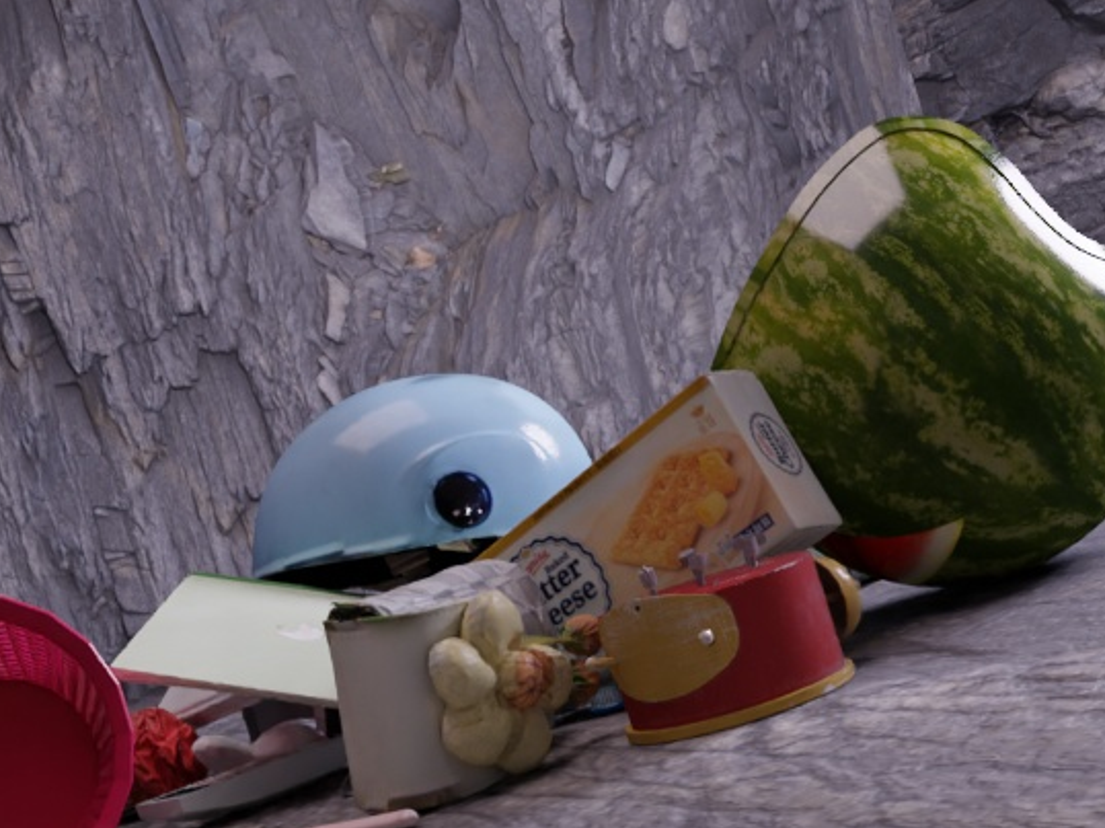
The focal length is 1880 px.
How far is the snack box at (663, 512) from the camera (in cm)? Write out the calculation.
Edge pixels: (546, 617), (790, 430)
True size parallel to the image plane: about 17.4 cm
Apparent size = sqrt((790 - 546)^2 + (617 - 430)^2) = 307 px
Distance = focal length * true size / apparent size = 1880 * 17.4 / 307 = 106.6 cm
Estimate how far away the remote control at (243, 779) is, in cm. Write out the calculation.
Edge pixels: (139, 818), (345, 749)
True size parallel to the image plane: about 13.7 cm
Apparent size = sqrt((345 - 139)^2 + (818 - 749)^2) = 217 px
Distance = focal length * true size / apparent size = 1880 * 13.7 / 217 = 118.7 cm
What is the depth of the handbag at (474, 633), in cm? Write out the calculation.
Edge pixels: (341, 737), (571, 670)
True size parallel to the image plane: about 12.6 cm
Apparent size = sqrt((571 - 341)^2 + (737 - 670)^2) = 240 px
Distance = focal length * true size / apparent size = 1880 * 12.6 / 240 = 98.7 cm
